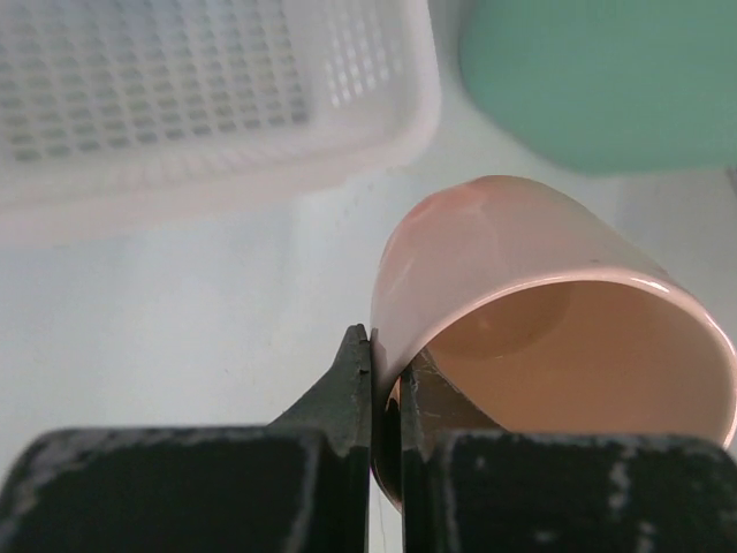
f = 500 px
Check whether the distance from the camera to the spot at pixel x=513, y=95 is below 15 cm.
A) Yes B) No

B)

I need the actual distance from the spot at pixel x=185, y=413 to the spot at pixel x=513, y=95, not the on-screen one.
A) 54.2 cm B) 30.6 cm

B)

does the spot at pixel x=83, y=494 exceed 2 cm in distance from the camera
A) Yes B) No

A)

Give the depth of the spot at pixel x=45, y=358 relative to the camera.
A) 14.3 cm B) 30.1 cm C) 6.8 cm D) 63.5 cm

B)

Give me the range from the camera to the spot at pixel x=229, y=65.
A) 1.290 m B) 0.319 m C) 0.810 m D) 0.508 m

B)

